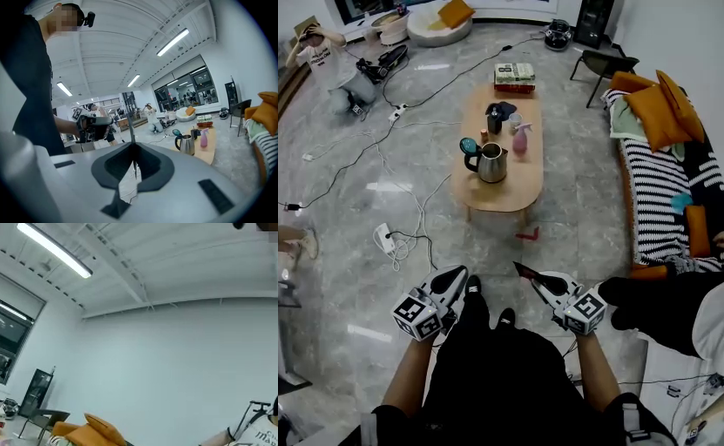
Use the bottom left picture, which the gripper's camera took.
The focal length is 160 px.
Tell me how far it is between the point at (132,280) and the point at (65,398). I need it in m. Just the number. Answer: 2.528
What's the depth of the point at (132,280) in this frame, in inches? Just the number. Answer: 98.1
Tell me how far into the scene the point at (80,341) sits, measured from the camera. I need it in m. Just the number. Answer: 3.532
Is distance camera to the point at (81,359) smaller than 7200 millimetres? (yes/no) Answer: yes
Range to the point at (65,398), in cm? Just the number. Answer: 277.1
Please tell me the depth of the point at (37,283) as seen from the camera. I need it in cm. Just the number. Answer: 308.3
